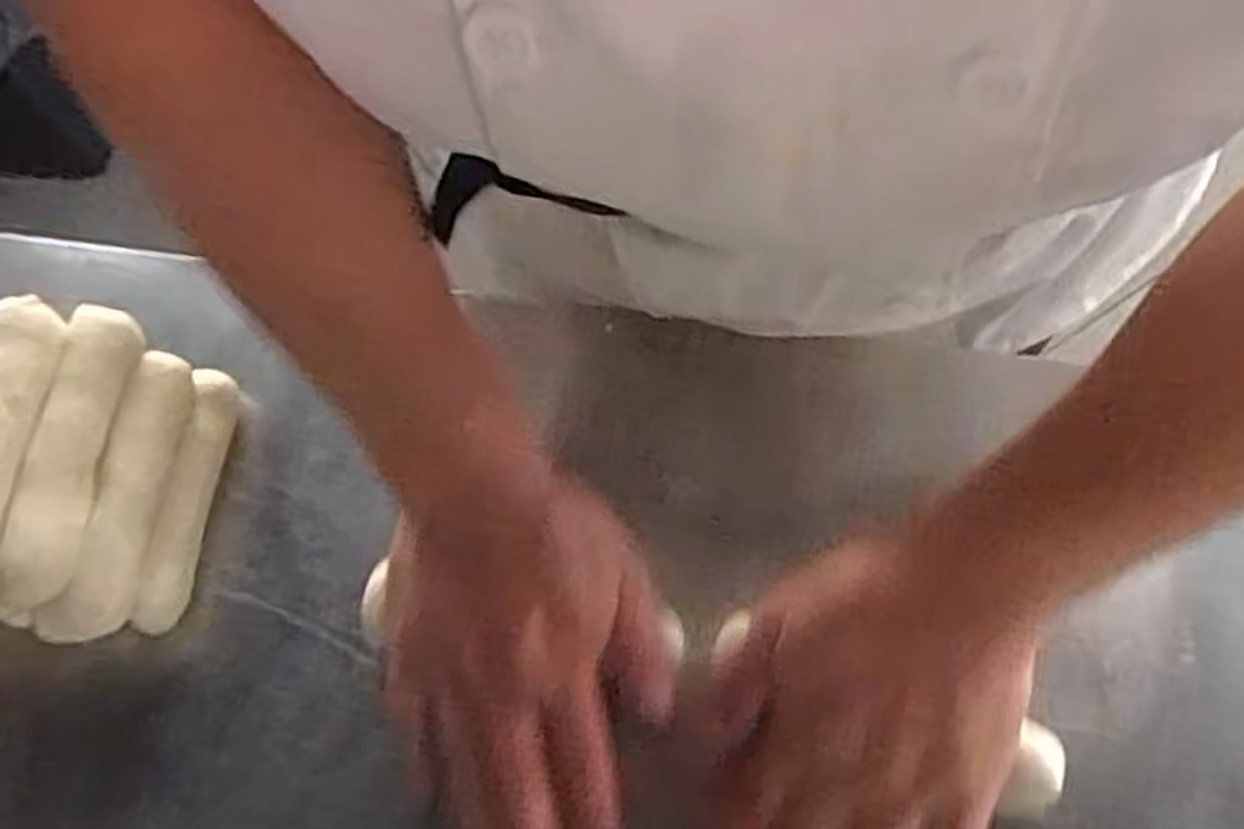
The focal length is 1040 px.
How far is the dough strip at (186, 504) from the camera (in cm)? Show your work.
Endpoints: (223, 374), (153, 638)
Actual size: about 13.0 cm
Apparent size = sqrt((223 - 153)^2 + (638 - 374)^2) = 273 px
Distance from the camera = focal length * actual size / apparent size = 1040 * 13.0 / 273 = 49.5 cm
